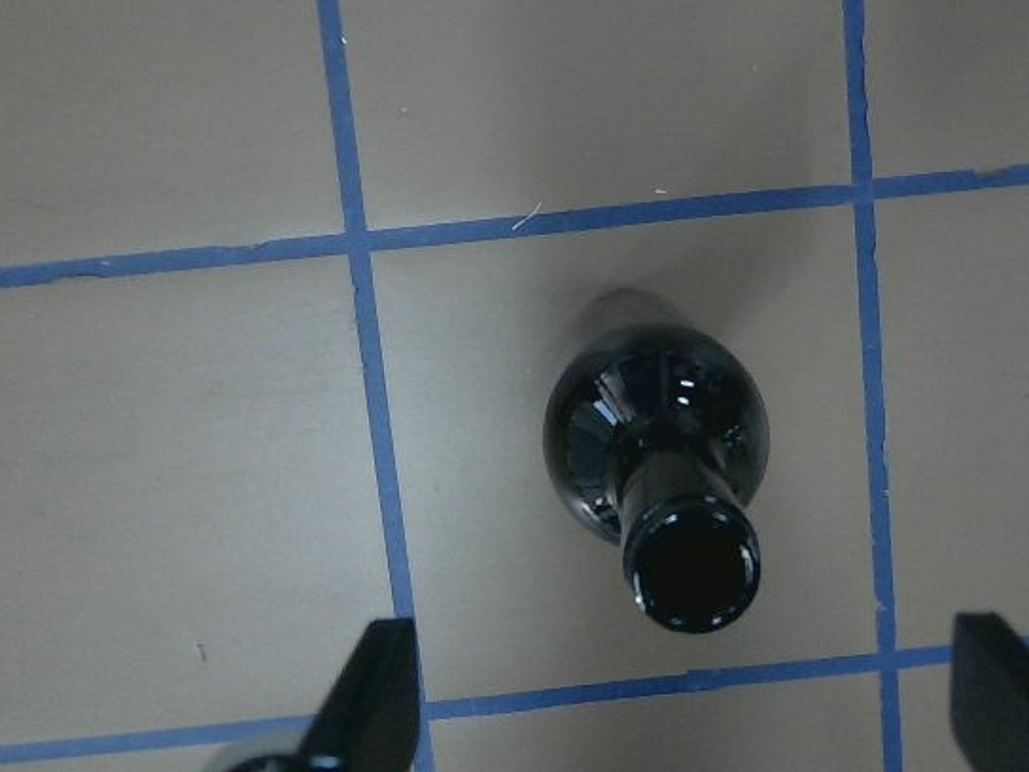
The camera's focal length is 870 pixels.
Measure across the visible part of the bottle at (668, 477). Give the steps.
Physical size: about 6.5 cm
Edge pixels: (549, 469), (758, 483)
Size in the image = sqrt((758 - 549)^2 + (483 - 469)^2) = 209 px
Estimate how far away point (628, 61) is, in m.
0.405
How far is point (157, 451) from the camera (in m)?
0.422
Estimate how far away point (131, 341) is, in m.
0.415
